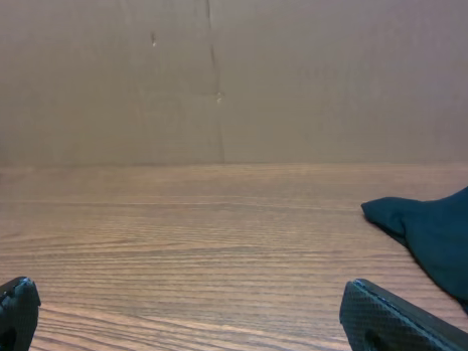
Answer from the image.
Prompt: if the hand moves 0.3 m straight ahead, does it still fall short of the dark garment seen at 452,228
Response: No

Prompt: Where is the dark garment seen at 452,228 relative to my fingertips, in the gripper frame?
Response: Right 286 mm / down 129 mm / forward 228 mm

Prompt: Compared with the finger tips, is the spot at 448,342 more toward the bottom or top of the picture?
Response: Bottom

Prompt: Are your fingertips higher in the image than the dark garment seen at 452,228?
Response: No

